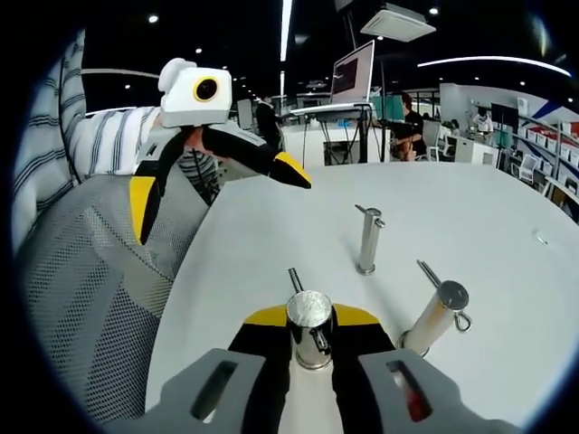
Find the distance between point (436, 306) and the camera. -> 68 mm
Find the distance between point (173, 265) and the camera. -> 224 mm
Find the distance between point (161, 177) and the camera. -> 109 mm
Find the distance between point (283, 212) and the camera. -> 294 mm
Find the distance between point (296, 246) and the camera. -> 217 mm
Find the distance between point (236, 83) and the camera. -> 3756 mm
